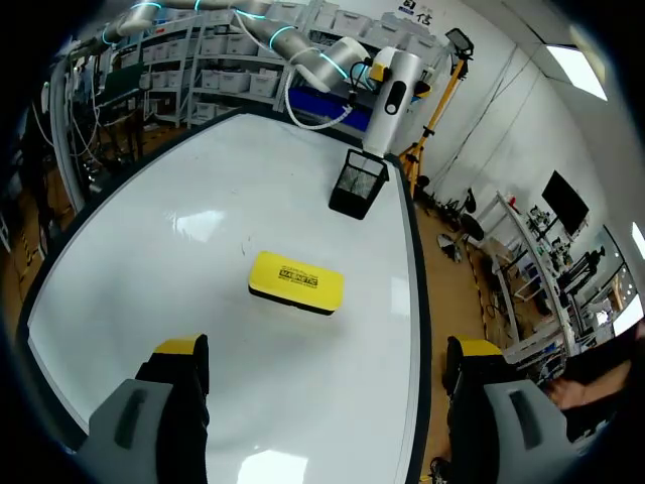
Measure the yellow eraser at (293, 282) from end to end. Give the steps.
Actual span: about 10.9 cm
Edges: (252, 270), (342, 297)
Span in pixels = sqrt((342 - 252)^2 + (297 - 270)^2) = 94 px
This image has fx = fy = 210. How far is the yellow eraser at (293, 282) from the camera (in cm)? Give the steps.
Depth = focal length * actual span / span in pixels = 210 * 10.9 / 94 = 24.4 cm
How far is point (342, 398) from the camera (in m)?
0.19
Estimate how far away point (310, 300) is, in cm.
23.2
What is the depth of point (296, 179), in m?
0.42
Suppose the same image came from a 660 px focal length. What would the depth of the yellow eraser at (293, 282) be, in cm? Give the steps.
Depth = focal length * actual span / span in pixels = 660 * 10.9 / 94 = 76.5 cm
